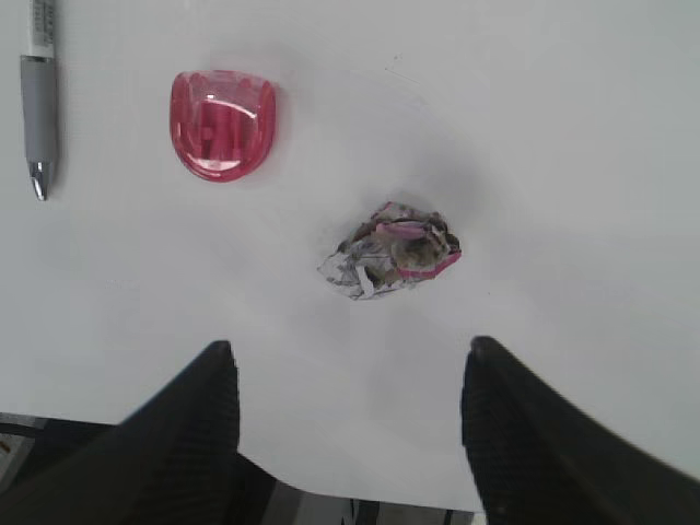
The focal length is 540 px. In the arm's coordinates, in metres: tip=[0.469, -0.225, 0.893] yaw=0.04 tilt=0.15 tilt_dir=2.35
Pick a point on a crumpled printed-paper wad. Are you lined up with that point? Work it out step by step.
Crumpled printed-paper wad: pixel (391, 249)
Spot straight below the gripper: (365, 236)
Error right in the image ≈ 0.010 m
Error up in the image ≈ -0.002 m
Image right, in the arm's axes = (cos(yaw), sin(yaw)) = (cos(0.04), sin(0.04)) = (0.999, 0.040)
Image up, in the arm's axes = (-sin(yaw), cos(yaw)) = (-0.040, 0.999)
Move = error right · image right + error up · image up = 0.010 · (0.999, 0.040) + (-0.002) · (-0.040, 0.999) = (0.010, -0.002) m
Goal = tip + move = (0.469, -0.225) + (0.010, -0.002) = (0.479, -0.227) m
Length of the move = √(0.010² + (-0.002)²) = 0.010 m
Lined up (within 0.02 m)? 0.010 < 0.02, so yes
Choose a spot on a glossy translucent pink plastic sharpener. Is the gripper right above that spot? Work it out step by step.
Glossy translucent pink plastic sharpener: pixel (221, 123)
Spot straight below the gripper: (365, 236)
Error right in the image ≈ -0.053 m
Error up in the image ≈ 0.042 m
Image right, in the arm's axes = (cos(yaw), sin(yaw)) = (cos(0.04), sin(0.04)) = (0.999, 0.040)
Image up, in the arm's axes = (-sin(yaw), cos(yaw)) = (-0.040, 0.999)
Move = error right · image right + error up · image up = -0.053 · (0.999, 0.040) + 0.042 · (-0.040, 0.999) = (-0.055, 0.040) m
Goal = tip + move = (0.469, -0.225) + (-0.055, 0.040) = (0.414, -0.185) m
Length of the move = √((-0.055)² + 0.040²) = 0.068 m
Lined up (within 0.02 m)? 0.068 ≥ 0.02, so no
